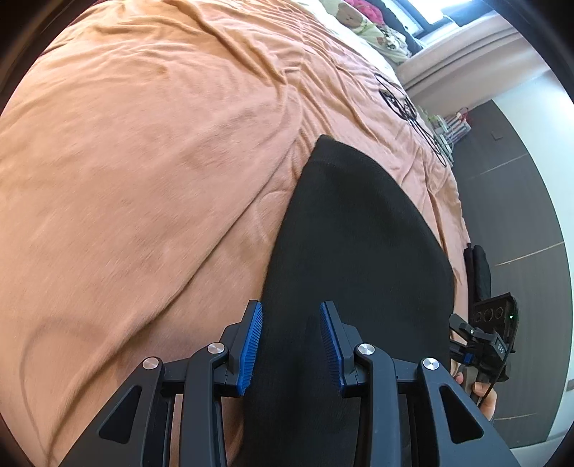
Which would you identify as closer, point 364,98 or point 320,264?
point 320,264

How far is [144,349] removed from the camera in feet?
0.29

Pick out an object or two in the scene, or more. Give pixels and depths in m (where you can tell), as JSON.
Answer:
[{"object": "plush toy", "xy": [359, 21]}, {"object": "orange bed cover", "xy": [143, 161], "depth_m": 0.114}, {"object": "black knit pants", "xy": [359, 233], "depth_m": 0.176}]

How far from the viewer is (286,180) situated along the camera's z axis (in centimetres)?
18.2

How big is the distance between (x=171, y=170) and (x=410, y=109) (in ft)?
2.62

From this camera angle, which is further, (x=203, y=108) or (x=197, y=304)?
(x=203, y=108)

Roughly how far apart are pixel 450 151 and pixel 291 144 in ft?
5.87

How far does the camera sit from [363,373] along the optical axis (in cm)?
6.7

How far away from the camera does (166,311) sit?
0.10m

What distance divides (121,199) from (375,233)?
19.3 centimetres

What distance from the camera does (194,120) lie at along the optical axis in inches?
5.67

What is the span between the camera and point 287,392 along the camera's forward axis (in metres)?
0.11

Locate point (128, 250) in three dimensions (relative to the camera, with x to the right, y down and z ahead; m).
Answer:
(-0.087, 0.001, 0.098)

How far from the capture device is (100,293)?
0.08 m

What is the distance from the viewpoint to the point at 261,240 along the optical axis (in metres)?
0.15

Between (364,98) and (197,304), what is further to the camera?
(364,98)

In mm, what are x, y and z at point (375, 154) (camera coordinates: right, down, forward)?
(140, -153, 315)

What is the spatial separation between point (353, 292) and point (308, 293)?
0.04 metres
